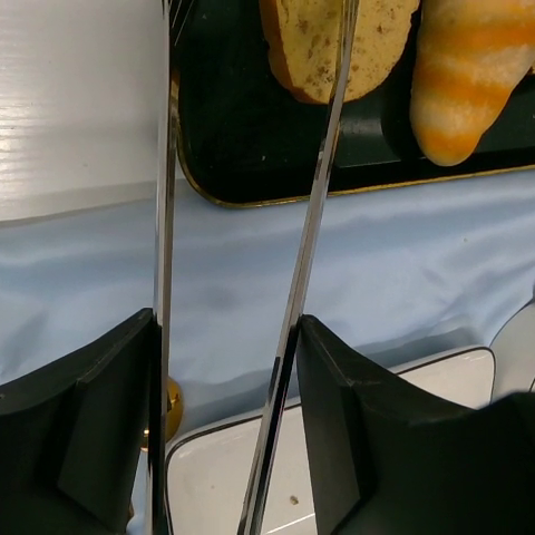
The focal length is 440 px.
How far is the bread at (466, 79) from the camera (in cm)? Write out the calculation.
Real size ≈ 5.1 cm
Endpoints: (414, 72), (514, 86)
Size in the image = sqrt((514 - 414)^2 + (86 - 72)^2) = 101 px
Depth = focal length * real size / size in the image = 440 * 5.1 / 101 = 22.2 cm
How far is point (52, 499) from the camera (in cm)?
7.0
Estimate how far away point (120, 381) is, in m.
0.104
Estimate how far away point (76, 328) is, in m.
0.222
